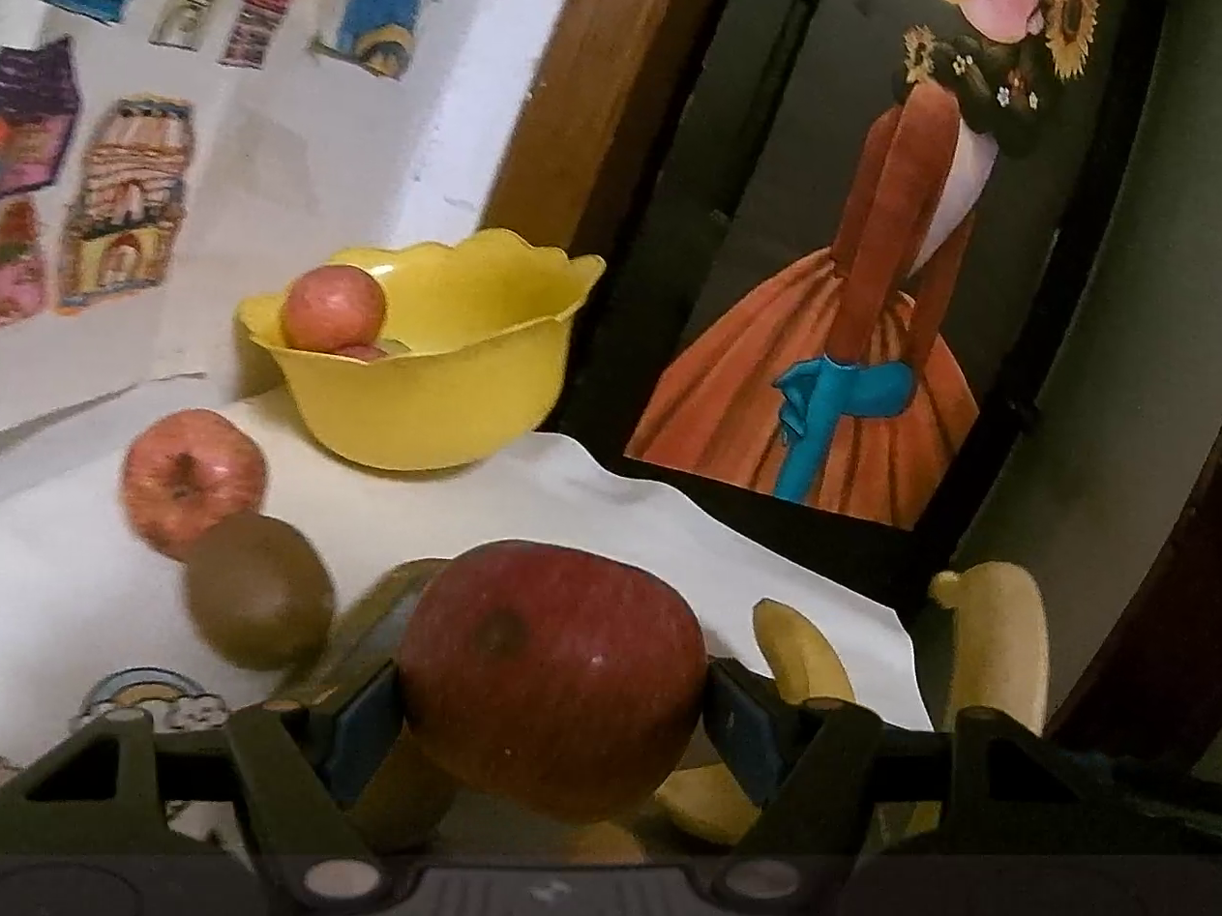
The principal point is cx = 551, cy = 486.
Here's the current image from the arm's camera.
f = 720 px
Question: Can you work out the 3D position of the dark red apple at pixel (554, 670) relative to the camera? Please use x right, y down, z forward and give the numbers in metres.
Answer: (0.000, 0.030, 0.124)

